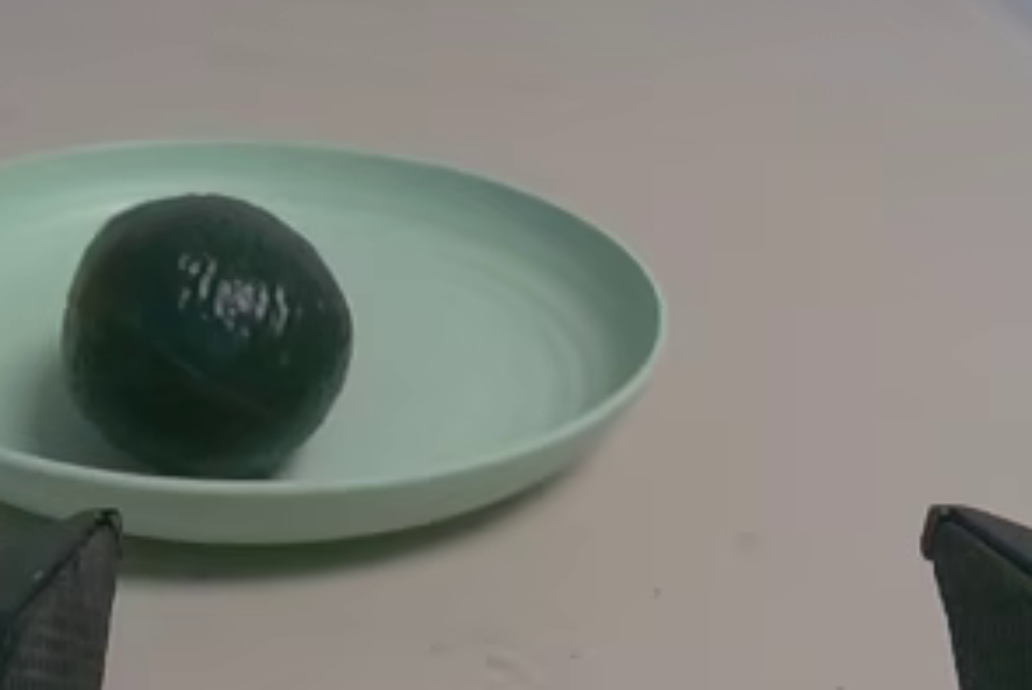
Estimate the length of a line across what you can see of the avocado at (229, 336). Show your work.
Actual size ≈ 5.4 cm
Opposite edges: (61, 336), (351, 336)
Size in pixels = 351 − 61 = 290 px
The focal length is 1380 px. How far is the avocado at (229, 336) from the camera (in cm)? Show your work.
Distance from the camera = focal length × actual size / size in pixels = 1380 × 5.4 / 290 = 25.7 cm
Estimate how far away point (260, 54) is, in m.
0.534
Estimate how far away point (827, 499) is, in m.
0.293
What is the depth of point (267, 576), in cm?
25.3
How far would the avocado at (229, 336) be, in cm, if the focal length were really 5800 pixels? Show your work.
Distance from the camera = focal length × actual size / size in pixels = 5800 × 5.4 / 290 = 108.0 cm
